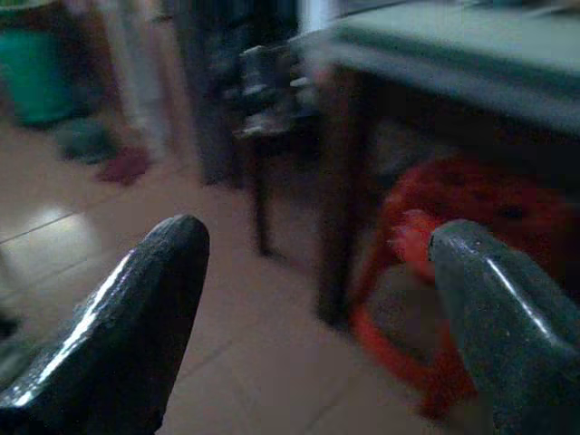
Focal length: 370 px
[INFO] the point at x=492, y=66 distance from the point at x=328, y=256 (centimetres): 51.8
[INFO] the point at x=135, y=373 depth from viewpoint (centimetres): 6.2
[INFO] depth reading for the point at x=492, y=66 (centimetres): 41.5
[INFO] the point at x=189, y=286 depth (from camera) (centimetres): 8.4
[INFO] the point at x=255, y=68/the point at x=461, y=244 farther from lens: point at x=255, y=68
